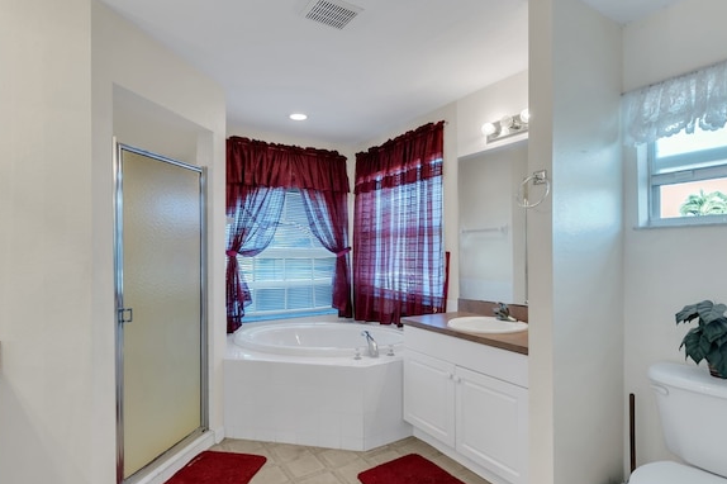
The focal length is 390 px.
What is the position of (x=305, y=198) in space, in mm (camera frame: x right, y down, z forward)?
(-557, -425, 3869)

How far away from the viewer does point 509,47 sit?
2.18 meters

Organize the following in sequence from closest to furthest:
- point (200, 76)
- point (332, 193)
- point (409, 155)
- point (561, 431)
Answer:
point (561, 431) → point (200, 76) → point (409, 155) → point (332, 193)

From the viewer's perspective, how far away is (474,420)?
2046 mm

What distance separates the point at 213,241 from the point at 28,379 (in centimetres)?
123

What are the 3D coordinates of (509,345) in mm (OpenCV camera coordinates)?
(691, 487, 1828)

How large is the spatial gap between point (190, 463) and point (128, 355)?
2.62 ft

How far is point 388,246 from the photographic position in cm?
355

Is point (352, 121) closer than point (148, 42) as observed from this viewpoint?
No

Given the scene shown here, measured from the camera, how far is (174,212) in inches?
95.2

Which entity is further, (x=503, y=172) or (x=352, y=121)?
(x=352, y=121)

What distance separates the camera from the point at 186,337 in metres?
2.53

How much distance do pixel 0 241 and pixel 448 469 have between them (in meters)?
2.45

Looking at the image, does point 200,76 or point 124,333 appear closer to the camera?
point 124,333

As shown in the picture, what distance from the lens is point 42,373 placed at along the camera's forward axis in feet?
5.53

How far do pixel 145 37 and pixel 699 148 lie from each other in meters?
2.73

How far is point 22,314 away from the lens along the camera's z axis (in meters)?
1.67

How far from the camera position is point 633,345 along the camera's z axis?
6.16ft

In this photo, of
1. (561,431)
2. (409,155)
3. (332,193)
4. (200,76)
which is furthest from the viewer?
(332,193)

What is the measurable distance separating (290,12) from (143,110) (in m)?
0.99

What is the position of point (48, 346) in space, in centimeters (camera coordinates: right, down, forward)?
(-132, 44, 169)

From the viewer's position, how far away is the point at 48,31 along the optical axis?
172 centimetres

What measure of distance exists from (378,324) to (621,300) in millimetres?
2142
